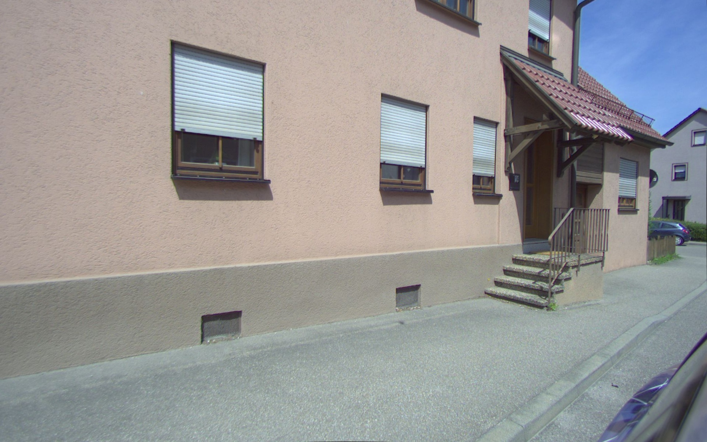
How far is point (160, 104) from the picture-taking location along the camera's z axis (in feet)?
11.0

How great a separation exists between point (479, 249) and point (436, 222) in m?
1.05

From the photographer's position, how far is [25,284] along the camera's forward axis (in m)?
2.84

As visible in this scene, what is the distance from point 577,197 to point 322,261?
6.60 metres

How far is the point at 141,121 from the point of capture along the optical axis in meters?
3.31

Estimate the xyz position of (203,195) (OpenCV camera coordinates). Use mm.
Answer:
(-1443, -201, 3619)

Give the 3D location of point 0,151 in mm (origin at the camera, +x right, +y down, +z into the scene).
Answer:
(-2638, -477, 2769)

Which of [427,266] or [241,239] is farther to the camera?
[427,266]

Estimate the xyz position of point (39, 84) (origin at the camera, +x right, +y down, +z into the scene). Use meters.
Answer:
(-2.44, -1.01, 2.88)

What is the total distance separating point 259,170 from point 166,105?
3.43 feet

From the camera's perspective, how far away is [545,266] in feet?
20.0

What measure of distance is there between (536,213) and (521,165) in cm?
138

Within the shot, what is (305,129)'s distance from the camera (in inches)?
166

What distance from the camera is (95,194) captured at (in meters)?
3.11

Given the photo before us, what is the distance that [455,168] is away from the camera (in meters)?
5.68

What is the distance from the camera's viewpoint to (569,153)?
7712 millimetres

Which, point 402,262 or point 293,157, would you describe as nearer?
point 293,157

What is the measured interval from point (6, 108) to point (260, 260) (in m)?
2.38

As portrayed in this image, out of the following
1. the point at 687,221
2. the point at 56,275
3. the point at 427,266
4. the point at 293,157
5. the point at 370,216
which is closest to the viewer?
the point at 56,275

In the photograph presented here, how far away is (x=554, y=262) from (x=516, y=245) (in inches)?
33.1

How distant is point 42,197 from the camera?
2.90 meters

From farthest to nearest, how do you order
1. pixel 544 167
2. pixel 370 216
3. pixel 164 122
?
1. pixel 544 167
2. pixel 370 216
3. pixel 164 122

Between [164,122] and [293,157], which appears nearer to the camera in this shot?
[164,122]
